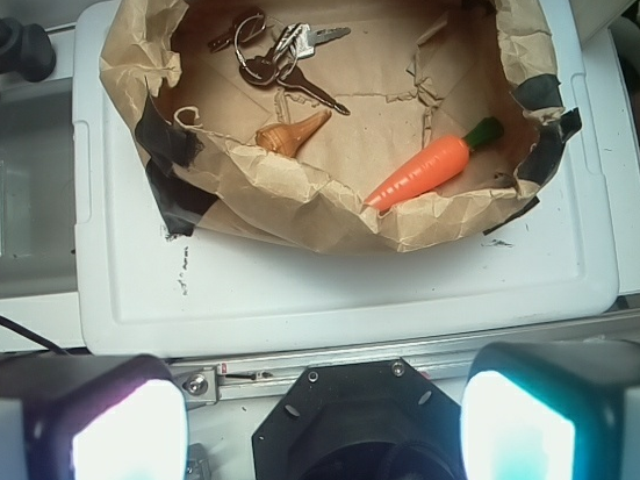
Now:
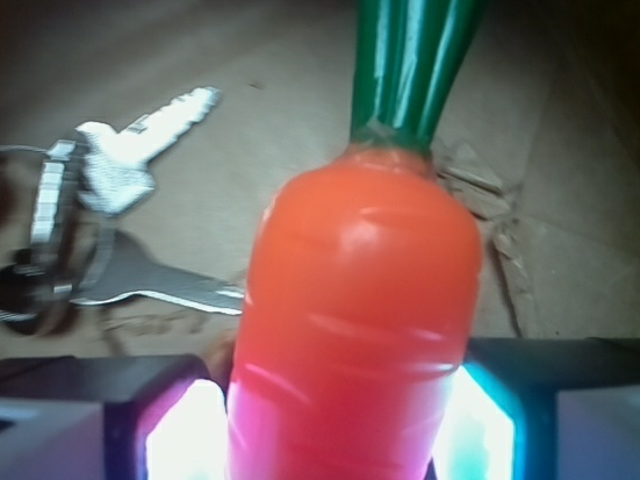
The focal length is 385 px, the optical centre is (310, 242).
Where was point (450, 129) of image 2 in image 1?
[425, 72]
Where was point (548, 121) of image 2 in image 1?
[461, 82]
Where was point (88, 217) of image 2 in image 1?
[289, 55]
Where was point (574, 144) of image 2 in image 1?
[466, 93]
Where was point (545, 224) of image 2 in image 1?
[444, 115]
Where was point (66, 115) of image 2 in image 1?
[292, 15]
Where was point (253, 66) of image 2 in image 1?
[366, 25]
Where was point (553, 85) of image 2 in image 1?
[468, 70]
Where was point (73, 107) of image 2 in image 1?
[295, 13]
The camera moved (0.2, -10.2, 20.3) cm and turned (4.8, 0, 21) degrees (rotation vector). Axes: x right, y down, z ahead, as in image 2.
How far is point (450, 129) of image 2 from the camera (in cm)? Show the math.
Match in image 1: (425, 72)
Lens distortion: small
With the camera's turn undone = (425, 72) rotated by (-4.8, 0, -21) degrees = (360, 80)
Shift in x = 360 - 450 = -90 px
Pixels from centre = 360 - 310 = 50 px
Depth = (focal length * move right - pixels from centre * move ahead) / shift = (385 * 0.2 - 50 * 20.3) / (-90) = (77 - 1015) / (-90) = -938 / (-90) = 10.4 cm
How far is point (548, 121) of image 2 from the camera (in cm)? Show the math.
Match in image 1: (461, 82)
Lens distortion: too large to triangulate
Estimated depth ~ 10.8 cm
